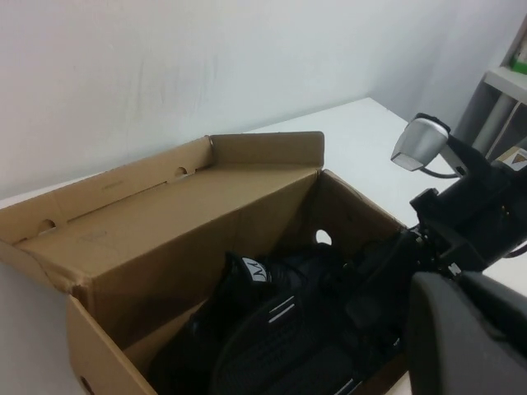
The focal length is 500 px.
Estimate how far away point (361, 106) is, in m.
1.001
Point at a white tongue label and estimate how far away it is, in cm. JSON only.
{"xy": [257, 271], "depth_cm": 45.7}
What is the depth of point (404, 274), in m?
0.352
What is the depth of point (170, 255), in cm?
45.8
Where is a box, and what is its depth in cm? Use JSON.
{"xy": [132, 240], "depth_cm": 46.6}
